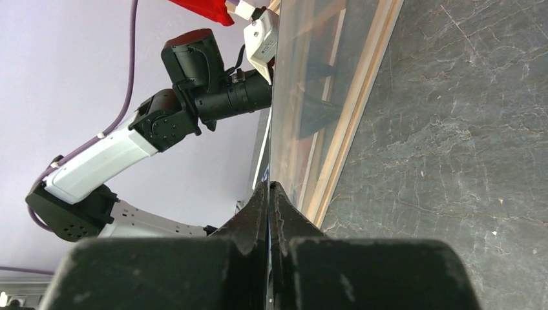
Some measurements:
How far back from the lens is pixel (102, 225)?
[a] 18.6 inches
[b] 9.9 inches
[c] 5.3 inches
[a]
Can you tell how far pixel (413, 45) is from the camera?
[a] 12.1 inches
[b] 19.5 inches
[a]
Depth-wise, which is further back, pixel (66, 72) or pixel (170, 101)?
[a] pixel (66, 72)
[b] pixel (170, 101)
[a]
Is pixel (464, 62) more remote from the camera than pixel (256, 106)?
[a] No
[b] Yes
[a]
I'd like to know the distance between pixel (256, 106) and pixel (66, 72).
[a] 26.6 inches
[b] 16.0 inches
[a]
